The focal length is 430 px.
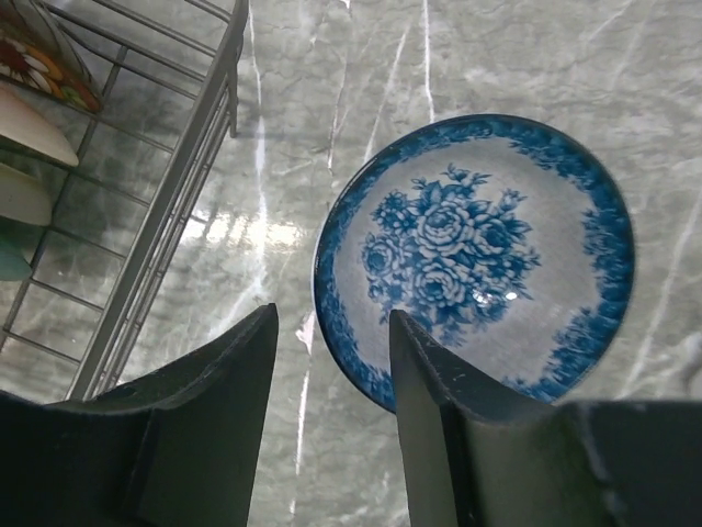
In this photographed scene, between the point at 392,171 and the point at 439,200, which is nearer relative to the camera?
the point at 392,171

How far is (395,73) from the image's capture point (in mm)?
245

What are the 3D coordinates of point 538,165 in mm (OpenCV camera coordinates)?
(71, -38, 162)

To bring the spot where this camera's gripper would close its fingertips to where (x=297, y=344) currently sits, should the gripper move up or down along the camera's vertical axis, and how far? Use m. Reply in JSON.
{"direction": "down", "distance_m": 0.028}

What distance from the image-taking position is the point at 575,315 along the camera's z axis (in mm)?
175

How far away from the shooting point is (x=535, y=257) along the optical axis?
0.191 m

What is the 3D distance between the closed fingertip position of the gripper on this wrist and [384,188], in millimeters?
58

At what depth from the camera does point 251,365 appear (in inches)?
4.38

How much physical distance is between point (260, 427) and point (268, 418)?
13.7cm

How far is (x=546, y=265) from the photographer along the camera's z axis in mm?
188

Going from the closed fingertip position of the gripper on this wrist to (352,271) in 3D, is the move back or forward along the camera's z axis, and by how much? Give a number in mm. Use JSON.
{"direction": "forward", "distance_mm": 33}

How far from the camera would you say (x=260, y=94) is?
243 mm

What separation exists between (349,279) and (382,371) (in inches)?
1.57

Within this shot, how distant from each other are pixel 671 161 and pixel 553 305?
14.7 cm

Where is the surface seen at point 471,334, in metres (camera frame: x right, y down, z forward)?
(0.057, 0.032, 0.200)

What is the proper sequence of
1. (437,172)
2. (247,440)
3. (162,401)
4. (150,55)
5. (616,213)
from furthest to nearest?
(150,55), (437,172), (616,213), (247,440), (162,401)

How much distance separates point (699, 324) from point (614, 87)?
0.152 metres

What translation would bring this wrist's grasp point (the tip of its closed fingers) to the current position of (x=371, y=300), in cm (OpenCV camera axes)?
(1.6, -0.2, 4.4)

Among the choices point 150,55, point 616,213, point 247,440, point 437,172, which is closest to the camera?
point 247,440

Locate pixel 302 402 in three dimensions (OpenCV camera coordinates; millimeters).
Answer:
(-28, 80, 251)

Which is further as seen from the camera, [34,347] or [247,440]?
[34,347]

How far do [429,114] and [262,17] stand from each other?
10.9cm

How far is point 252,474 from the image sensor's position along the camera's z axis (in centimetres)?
11.5

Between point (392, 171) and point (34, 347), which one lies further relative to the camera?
point (34, 347)

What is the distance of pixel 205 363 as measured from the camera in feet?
0.304

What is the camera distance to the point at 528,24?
0.247 meters

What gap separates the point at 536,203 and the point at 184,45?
20.7cm
